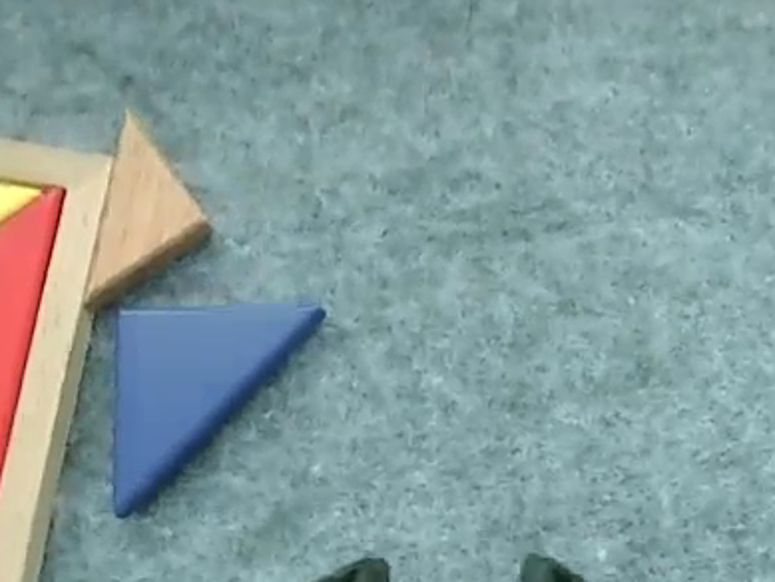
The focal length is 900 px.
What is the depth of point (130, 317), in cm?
20.6
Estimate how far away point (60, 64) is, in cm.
22.6
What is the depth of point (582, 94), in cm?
22.5
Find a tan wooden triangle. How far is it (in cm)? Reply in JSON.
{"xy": [152, 224], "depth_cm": 21.0}
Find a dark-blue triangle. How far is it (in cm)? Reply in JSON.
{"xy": [192, 365], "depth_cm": 20.4}
